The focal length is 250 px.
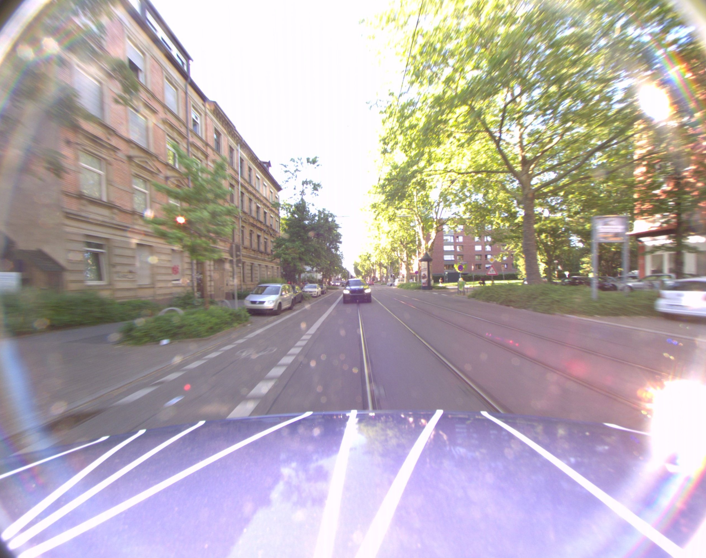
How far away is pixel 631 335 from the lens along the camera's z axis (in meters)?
7.25

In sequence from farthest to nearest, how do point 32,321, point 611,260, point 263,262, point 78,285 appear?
point 611,260 → point 263,262 → point 78,285 → point 32,321

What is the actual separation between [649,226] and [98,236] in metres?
33.4

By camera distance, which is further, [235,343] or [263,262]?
[263,262]

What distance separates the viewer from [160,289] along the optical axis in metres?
14.0

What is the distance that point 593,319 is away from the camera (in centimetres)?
946

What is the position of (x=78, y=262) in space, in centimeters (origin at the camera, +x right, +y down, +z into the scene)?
(-1068, -65, 992)

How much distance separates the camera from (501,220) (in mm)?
27725

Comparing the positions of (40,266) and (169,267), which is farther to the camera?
(169,267)

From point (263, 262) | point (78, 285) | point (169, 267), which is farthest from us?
point (263, 262)

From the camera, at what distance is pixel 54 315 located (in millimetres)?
7768

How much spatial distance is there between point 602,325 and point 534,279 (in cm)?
673

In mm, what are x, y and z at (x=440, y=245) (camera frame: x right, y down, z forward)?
(27542, -10489, 79855)

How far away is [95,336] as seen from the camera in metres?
7.88

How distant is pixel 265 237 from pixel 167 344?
82.9 ft

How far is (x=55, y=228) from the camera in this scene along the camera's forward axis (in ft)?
31.1

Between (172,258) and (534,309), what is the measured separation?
65.6 feet

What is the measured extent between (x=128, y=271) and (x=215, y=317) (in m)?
7.07

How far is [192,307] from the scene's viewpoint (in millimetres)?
13948

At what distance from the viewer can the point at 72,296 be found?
971 cm

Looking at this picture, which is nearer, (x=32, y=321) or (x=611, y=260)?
(x=32, y=321)

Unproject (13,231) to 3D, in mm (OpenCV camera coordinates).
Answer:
(-12483, -1728, 9438)

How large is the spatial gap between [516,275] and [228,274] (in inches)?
2988
